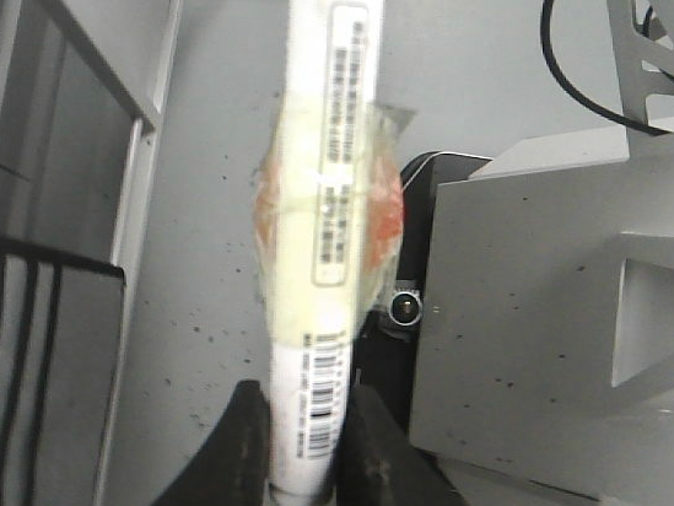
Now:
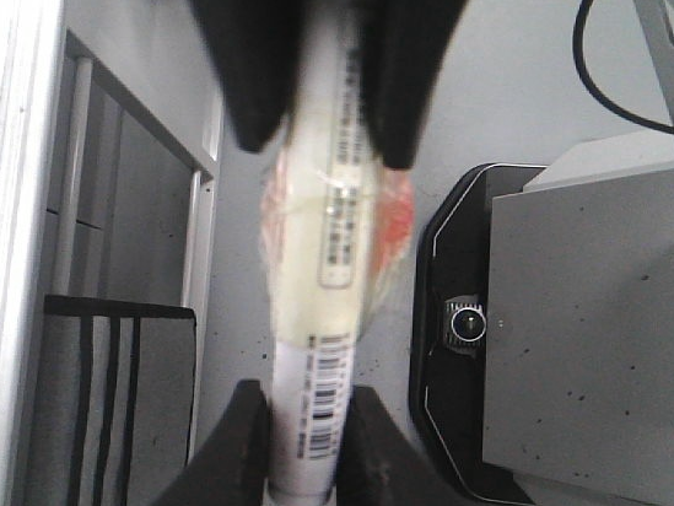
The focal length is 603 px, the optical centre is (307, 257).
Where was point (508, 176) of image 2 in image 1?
[454, 165]
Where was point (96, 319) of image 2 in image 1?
[10, 260]
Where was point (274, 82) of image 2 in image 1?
moved
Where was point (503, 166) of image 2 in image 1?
[450, 154]
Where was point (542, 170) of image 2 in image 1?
[487, 161]
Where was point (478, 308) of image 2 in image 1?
[415, 293]
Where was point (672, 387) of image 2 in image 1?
[599, 376]
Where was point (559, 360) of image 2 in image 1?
[491, 347]
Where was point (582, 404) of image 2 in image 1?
[510, 391]
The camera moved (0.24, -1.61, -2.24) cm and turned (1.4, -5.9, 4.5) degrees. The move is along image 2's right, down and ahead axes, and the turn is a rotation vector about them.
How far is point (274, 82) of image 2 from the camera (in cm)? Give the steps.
In image 1: it moved, so can't triangulate
Depth ≈ 8.8 cm
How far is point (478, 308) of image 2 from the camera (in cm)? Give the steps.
In image 1: (415, 293)
Lens distortion: small
With the camera's turn undone = (415, 293) rotated by (-1.4, 5.9, -4.5) degrees = (484, 298)
Parallax in y = 298 - 308 = -10 px
Pixels from centre = 298 - 257 = 41 px
Depth = (focal length * move down - pixels from centre * move ahead) / parallax = (603 * (-1.61) - 41 * (-2.24)) / (-10) = (-970.83 - (-91.84)) / (-10) = -878.99 / (-10) = 87.9 cm
